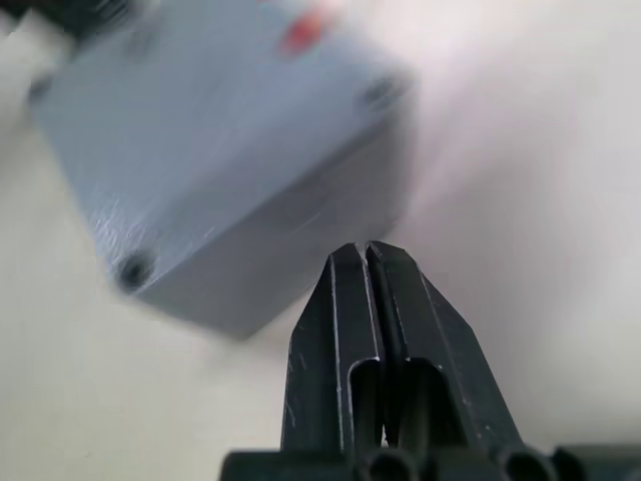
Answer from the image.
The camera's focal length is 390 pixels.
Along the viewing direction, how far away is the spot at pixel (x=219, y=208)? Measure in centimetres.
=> 7.8
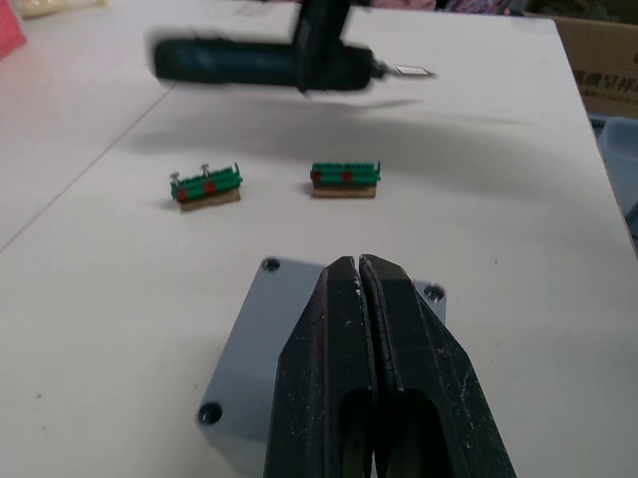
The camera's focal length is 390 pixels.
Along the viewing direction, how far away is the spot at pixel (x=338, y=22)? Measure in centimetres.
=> 26.2
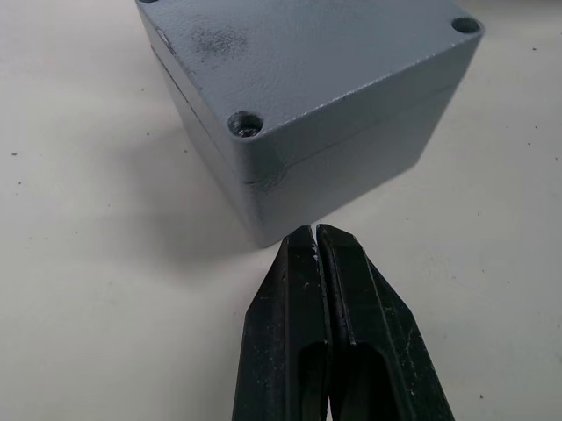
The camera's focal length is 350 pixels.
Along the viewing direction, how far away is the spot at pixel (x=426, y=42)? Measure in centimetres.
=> 8.1
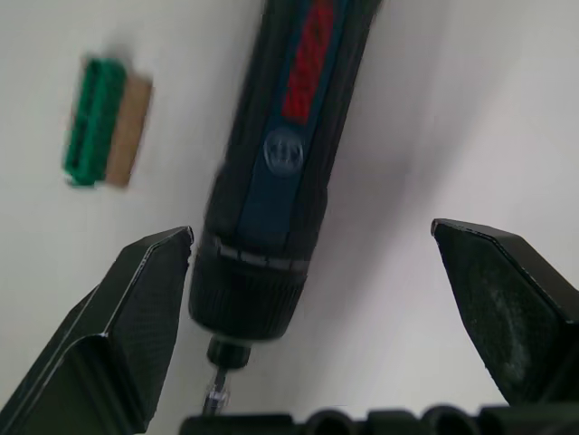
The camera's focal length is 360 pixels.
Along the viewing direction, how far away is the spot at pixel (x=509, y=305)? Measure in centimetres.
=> 7.1
